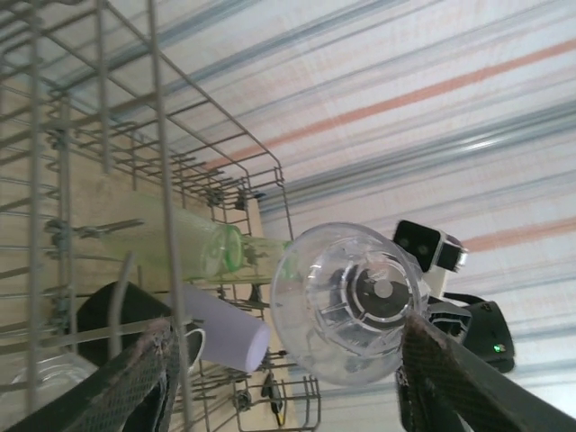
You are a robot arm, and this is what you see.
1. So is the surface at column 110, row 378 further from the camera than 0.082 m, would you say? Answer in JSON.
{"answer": false}
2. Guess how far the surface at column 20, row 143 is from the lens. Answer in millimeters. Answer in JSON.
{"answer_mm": 355}
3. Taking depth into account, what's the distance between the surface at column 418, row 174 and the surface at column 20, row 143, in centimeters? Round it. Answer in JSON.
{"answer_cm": 85}
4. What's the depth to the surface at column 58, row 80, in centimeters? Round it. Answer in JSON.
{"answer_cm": 43}
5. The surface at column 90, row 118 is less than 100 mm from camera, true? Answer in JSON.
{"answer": false}
